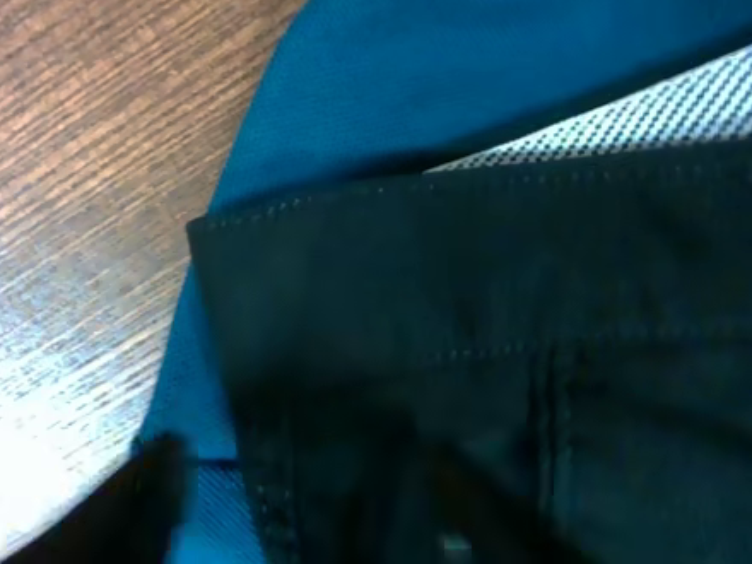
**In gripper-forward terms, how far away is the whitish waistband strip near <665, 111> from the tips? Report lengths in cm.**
~2.9 centimeters

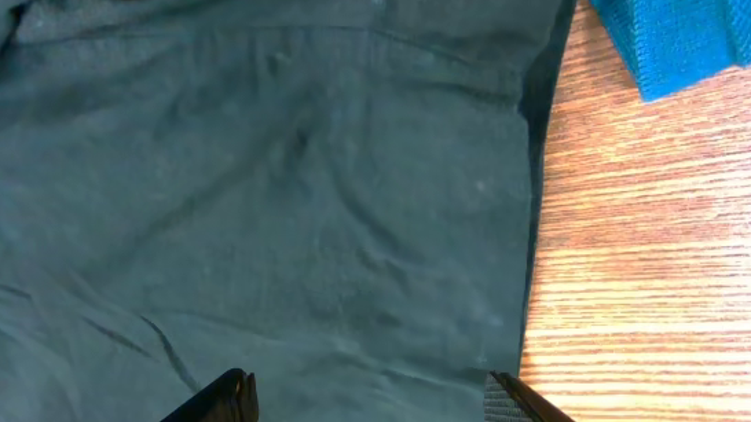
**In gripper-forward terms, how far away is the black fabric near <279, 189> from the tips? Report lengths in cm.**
~9.5 centimeters

